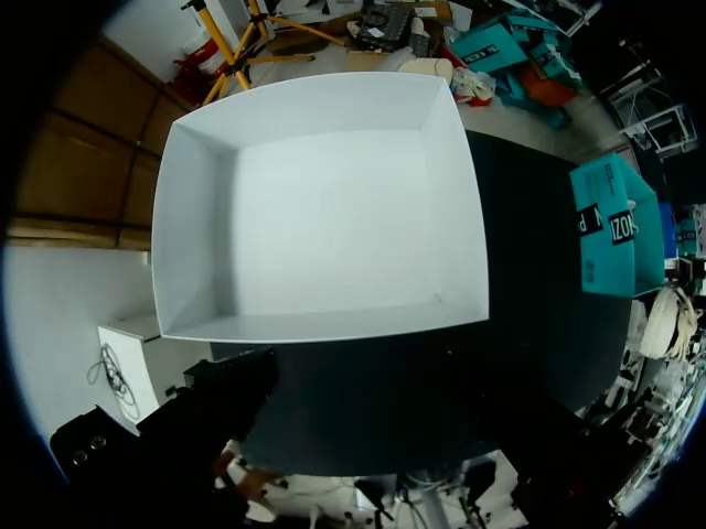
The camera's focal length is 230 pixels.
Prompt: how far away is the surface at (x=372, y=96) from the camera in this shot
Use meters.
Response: About 0.246 m.

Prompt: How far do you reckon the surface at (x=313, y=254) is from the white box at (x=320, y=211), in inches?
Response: About 2.6 in.

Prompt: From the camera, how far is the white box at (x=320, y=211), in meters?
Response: About 0.340 m.

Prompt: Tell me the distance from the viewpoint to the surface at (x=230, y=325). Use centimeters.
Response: About 27.7 cm.

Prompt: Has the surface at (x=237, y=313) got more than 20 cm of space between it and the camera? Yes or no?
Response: Yes.

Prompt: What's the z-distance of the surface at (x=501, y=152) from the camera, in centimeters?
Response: About 34.4 cm.

